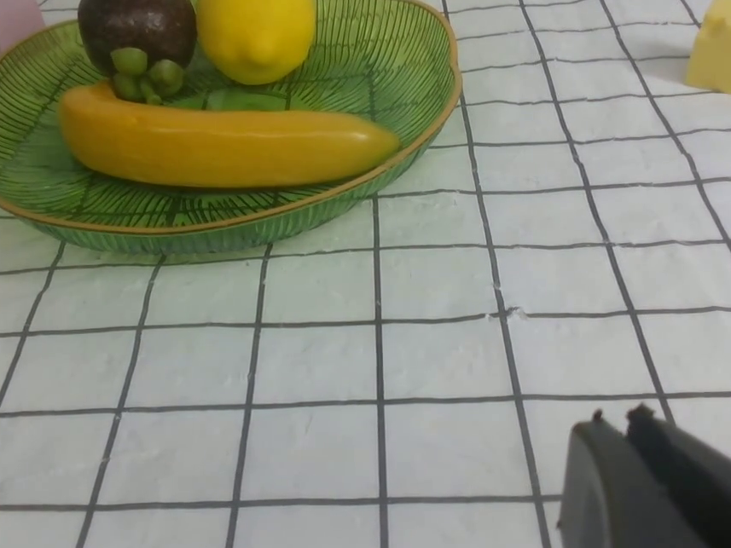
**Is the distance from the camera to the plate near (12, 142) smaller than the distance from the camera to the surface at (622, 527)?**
no

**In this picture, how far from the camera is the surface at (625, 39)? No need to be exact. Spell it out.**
eighteen inches

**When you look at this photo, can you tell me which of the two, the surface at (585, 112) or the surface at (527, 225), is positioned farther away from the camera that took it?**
the surface at (585, 112)

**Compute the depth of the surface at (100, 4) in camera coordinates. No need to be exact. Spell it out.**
sixteen inches

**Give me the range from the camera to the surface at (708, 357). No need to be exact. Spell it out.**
eleven inches

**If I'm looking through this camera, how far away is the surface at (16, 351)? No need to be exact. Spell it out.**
twelve inches

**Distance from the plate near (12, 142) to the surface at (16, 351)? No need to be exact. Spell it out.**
six inches

